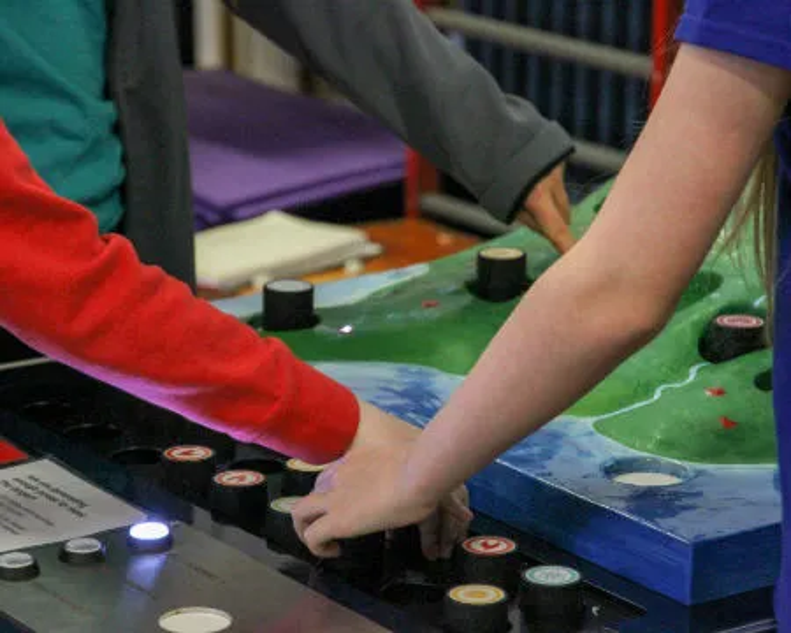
Is the breadth of the black puck on map at (487, 561) smaller than 10 cm? (Y/N)
Y.
What is the depth value of the black puck on map at (487, 561), in cm? No need to be exact.
Approx. 213 cm.
what length is the black knob at (732, 336)
Measure in cm. No need to be exact.
Approx. 6 cm.
